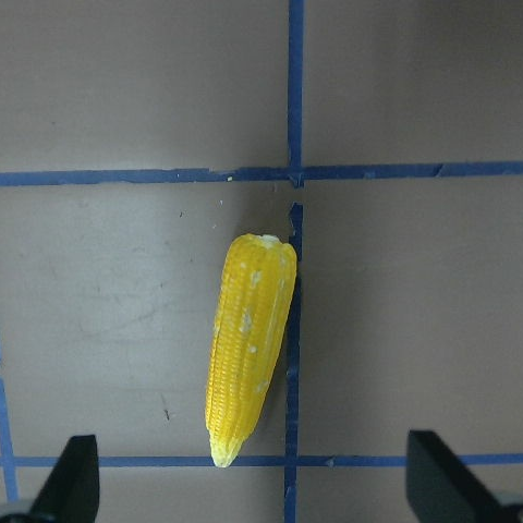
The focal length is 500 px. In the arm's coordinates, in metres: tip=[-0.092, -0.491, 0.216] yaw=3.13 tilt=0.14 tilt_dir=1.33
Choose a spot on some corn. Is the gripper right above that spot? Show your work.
Corn: pixel (257, 282)
Going straight down, the gripper lands at: (235, 281)
Offset right in the picture ~ 0.014 m
Offset up in the picture ~ 0.000 m
Picture right, in the arm's axes = (cos(yaw), sin(yaw)) = (cos(3.13), sin(3.13)) = (-1.000, 0.012)
Picture up, in the arm's axes = (-sin(yaw), cos(yaw)) = (-0.012, -1.000)
Move = offset right * picture right + offset up * picture up = 0.014 * (-1.000, 0.012) + 0.000 * (-0.012, -1.000) = (-0.014, 0.000) m
Target = tip + move = (-0.092, -0.491) + (-0.014, 0.000) = (-0.106, -0.491) m
Distance to move = sqrt((-0.014)**2 + 0.000**2) = 0.014 m
Lined up (within 0.02 m)? 0.014 < 0.02, so yes
